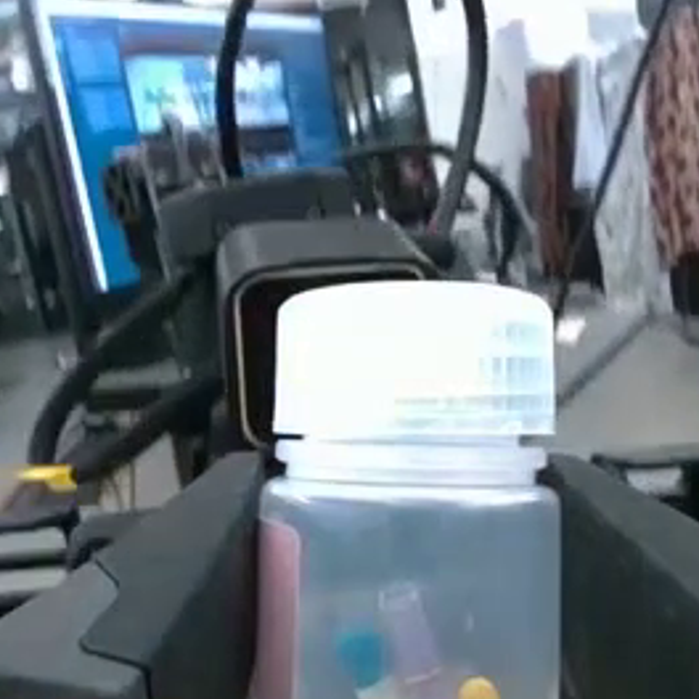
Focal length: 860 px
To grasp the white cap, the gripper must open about 17 millimetres.
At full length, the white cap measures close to 31 millimetres.
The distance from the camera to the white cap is 91 millimetres.
